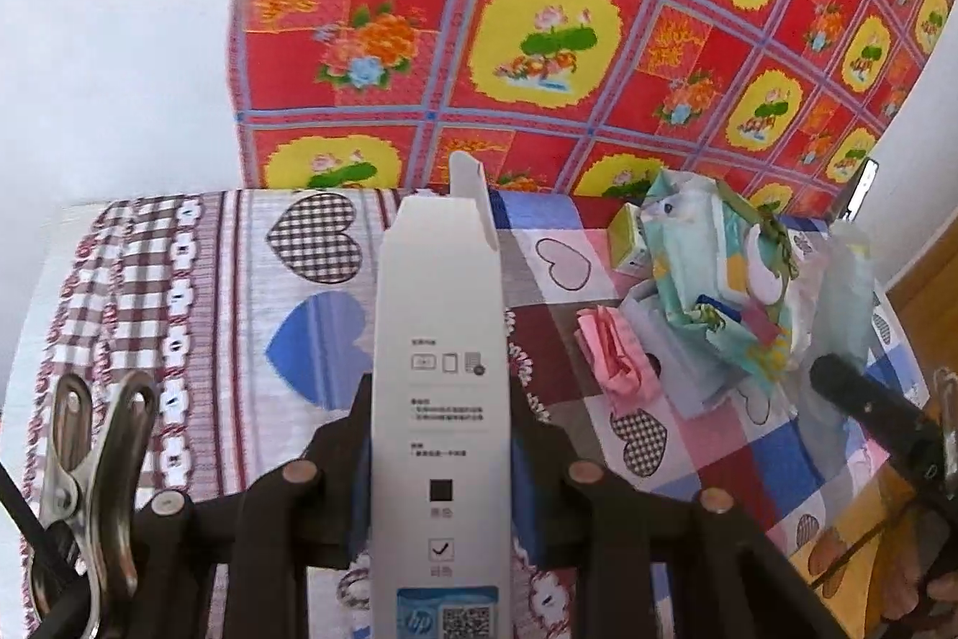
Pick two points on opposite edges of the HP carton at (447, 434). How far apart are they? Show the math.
Actual size: about 3.1 cm
Edges: (371, 436), (510, 434)
Size in pixels = sqrt((510 - 371)^2 + (436 - 434)^2) = 139 px
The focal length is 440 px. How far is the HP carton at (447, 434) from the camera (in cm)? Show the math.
Distance = focal length * actual size / size in pixels = 440 * 3.1 / 139 = 9.8 cm
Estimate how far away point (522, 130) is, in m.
0.355
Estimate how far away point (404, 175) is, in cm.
37.7
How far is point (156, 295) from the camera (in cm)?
27.2
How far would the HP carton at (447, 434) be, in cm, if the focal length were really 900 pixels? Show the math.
Distance = focal length * actual size / size in pixels = 900 * 3.1 / 139 = 20.1 cm
